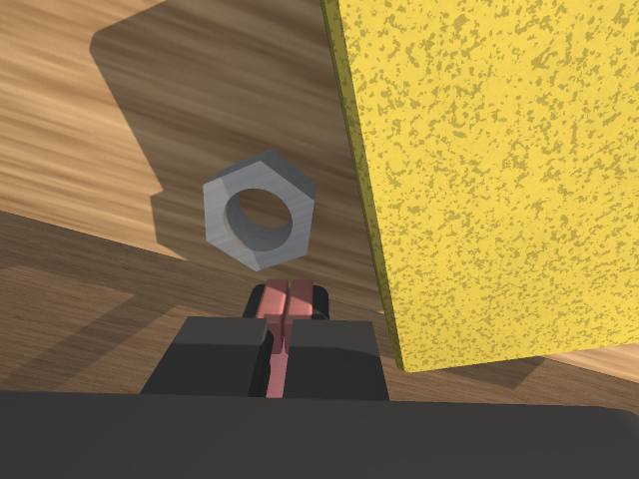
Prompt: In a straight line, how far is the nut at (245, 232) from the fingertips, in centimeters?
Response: 2.8cm.

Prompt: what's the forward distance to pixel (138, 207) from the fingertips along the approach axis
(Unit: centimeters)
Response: 1.2cm.

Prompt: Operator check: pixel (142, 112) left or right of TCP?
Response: Left.

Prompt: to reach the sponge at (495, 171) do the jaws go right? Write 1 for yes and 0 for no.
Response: 1

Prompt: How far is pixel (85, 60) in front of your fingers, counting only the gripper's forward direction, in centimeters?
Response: 0.9cm.

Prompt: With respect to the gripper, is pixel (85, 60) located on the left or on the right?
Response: Left.

